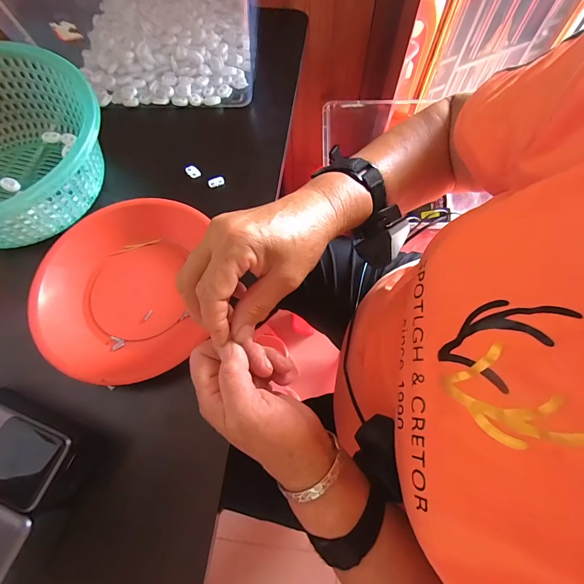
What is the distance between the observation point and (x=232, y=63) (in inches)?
18.39

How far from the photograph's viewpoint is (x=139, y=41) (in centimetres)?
45.8

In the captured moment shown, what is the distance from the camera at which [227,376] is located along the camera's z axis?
0.219 metres

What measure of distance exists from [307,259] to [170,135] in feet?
1.326

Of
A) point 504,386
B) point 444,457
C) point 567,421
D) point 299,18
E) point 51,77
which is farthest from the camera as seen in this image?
point 299,18

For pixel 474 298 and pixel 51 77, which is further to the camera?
pixel 51 77

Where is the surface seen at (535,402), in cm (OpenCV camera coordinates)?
(12.2, 5.5, 16.2)

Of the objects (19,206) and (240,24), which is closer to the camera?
(19,206)

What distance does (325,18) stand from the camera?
64.6 centimetres

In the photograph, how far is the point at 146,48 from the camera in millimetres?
453

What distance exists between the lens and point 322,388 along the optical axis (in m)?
1.062

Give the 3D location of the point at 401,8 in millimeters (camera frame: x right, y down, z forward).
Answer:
(219, -566, 645)

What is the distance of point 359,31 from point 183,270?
72.5cm

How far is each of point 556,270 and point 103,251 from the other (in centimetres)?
39.6

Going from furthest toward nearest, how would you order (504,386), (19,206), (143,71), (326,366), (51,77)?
(326,366), (143,71), (51,77), (19,206), (504,386)

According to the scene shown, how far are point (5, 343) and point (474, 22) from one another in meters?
0.958

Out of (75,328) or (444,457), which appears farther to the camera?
(75,328)

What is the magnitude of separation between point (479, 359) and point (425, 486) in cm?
8.8

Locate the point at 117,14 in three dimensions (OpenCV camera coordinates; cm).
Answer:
(-25.9, -41.2, 47.9)

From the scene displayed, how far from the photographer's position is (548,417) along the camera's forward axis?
157 millimetres

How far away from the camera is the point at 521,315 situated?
173mm

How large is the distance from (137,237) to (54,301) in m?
0.103

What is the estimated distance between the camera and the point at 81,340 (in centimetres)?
31.7
